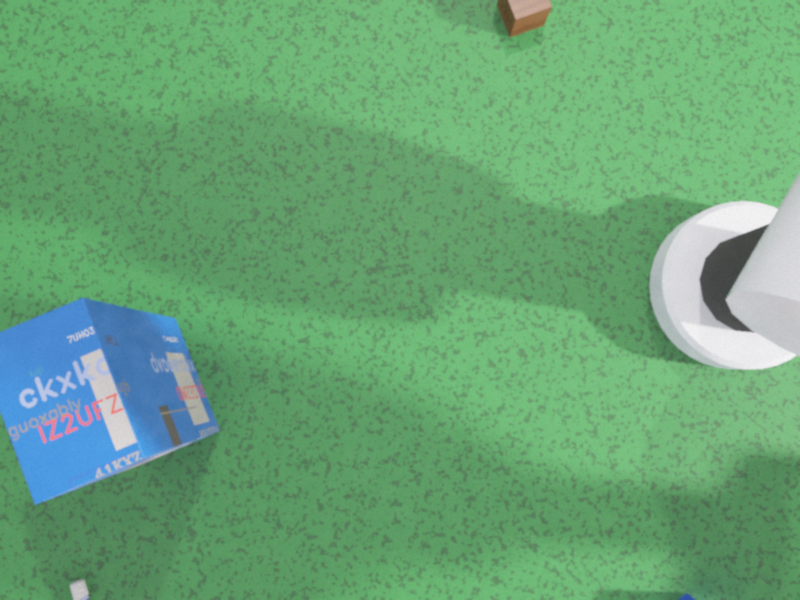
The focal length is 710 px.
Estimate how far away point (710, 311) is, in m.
0.537
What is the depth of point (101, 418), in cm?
39.4
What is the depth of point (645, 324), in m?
0.571
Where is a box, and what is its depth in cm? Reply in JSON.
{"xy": [97, 394], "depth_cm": 39.5}
